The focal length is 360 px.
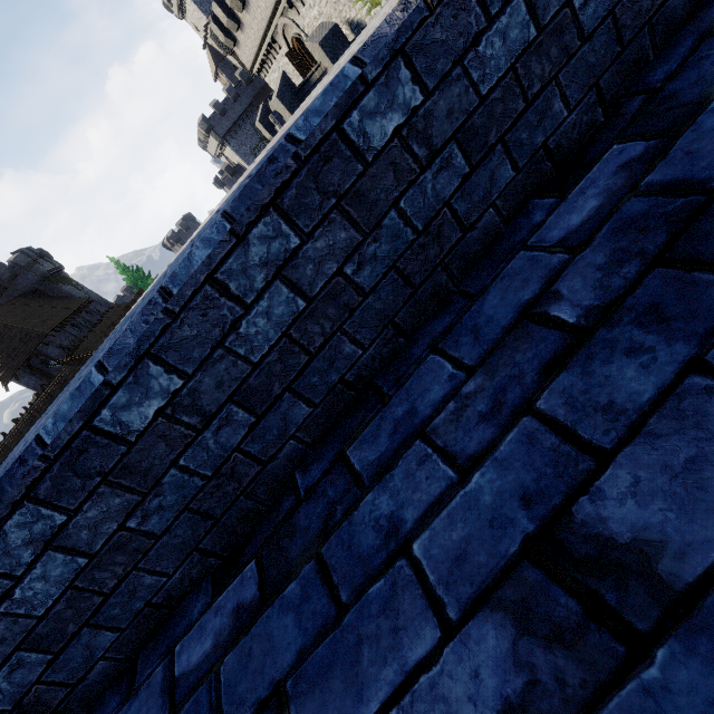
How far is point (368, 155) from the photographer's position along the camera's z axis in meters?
1.43

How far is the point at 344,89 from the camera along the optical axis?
132cm

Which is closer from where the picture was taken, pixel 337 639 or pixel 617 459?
pixel 617 459

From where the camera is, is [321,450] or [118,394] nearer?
[118,394]

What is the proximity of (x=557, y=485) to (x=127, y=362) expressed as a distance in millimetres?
1525

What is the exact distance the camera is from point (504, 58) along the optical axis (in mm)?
1500

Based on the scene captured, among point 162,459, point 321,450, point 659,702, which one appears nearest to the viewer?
point 659,702

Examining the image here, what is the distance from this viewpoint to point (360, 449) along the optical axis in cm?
162

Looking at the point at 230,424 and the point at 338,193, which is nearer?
the point at 338,193

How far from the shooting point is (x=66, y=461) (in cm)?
141

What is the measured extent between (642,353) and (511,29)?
1.41 m

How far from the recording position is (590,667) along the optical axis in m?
0.78

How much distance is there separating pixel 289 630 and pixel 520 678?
2.77 feet

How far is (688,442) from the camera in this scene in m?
0.87

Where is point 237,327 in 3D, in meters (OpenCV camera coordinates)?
(-0.50, -0.12, 1.48)

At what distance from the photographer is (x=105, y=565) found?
164 centimetres

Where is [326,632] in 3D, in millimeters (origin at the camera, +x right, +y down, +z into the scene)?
(-108, 965, 1253)

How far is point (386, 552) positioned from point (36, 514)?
1.41 meters

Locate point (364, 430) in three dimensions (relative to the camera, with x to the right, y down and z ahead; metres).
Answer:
(0.03, 0.34, 1.67)

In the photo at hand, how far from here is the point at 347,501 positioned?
5.01 ft

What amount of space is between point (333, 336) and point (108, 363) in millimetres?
895

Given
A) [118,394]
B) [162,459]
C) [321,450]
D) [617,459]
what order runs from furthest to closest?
[321,450] > [162,459] > [118,394] > [617,459]

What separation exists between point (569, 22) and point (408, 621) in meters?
2.42
